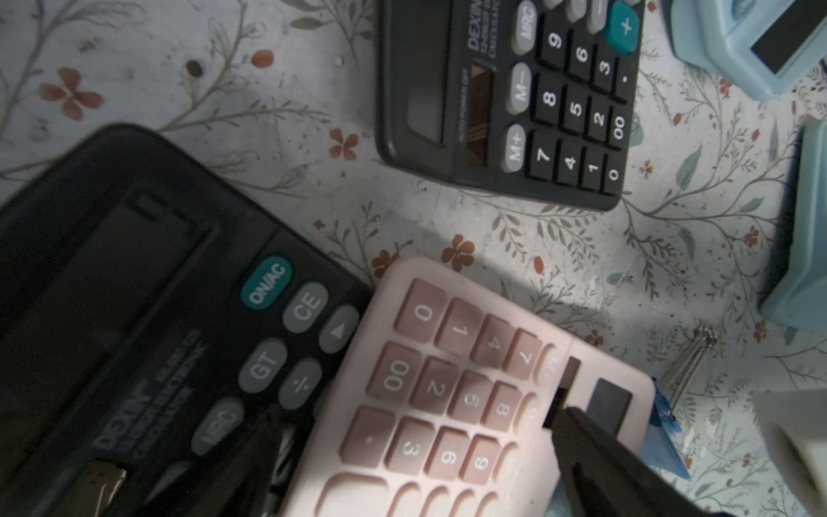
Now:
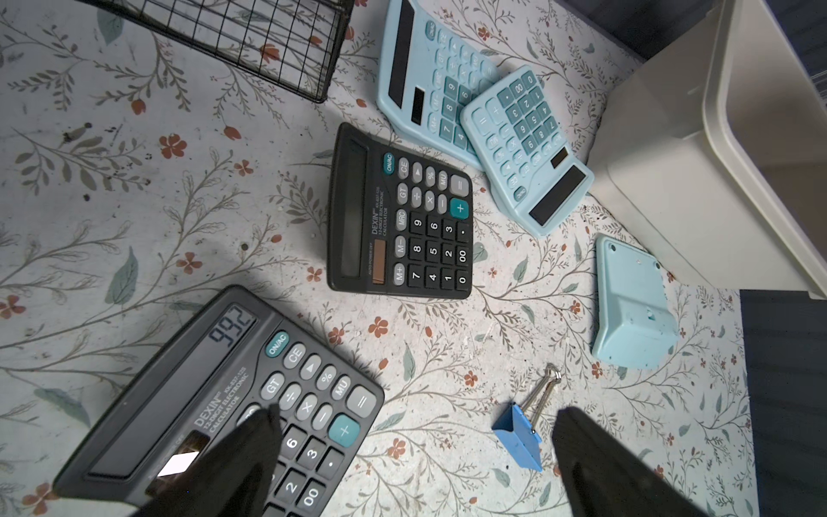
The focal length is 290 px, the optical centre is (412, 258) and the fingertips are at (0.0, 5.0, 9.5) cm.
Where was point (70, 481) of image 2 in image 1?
out of view
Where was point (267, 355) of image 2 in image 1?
[246, 306]
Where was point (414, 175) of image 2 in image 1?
out of view
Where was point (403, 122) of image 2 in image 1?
out of view
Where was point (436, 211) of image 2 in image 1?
[586, 24]
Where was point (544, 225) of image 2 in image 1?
[779, 73]
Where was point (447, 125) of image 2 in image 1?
out of view
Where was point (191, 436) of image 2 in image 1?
[93, 466]
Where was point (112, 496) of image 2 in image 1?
out of view
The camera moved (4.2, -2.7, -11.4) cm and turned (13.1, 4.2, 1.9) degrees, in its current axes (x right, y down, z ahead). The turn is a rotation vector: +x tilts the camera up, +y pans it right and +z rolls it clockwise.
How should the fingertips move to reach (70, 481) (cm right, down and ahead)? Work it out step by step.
Same point in image 1: out of view, so can't triangulate
Depth ~ 14.0 cm
Right of the camera ~ -16.6 cm
Down from the camera ~ 10.1 cm
Offset = (right, down, depth) - fingertips = (-16.6, 10.1, 14.0) - (0.0, 5.0, 9.5) = (-16.6, 5.1, 4.5) cm
If I closed now, would that point be between the fingertips? no
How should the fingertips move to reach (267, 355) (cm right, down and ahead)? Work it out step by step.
Same point in image 1: (246, 306)
Lens distortion: small
With the camera's turn undone = (246, 306) rotated by (-13.1, -4.2, -1.9) degrees = (206, 389)
Parallax in x = 206 - 267 = -61 px
Pixels from centre = 206 - 412 = -206 px
Depth = (focal length * move right - pixels from centre * move ahead) / parallax = (290 * 4.2 - (-206) * (-11.4)) / (-61) = (1218 - 2348.4) / (-61) = -1130.4 / (-61) = 18.5 cm
Right of the camera ~ -9.3 cm
Down from the camera ~ 5.8 cm
Offset = (right, down, depth) - fingertips = (-9.3, 5.8, 18.5) - (0.0, 5.0, 9.5) = (-9.3, 0.8, 9.0) cm
If I closed now, would that point be between the fingertips? no
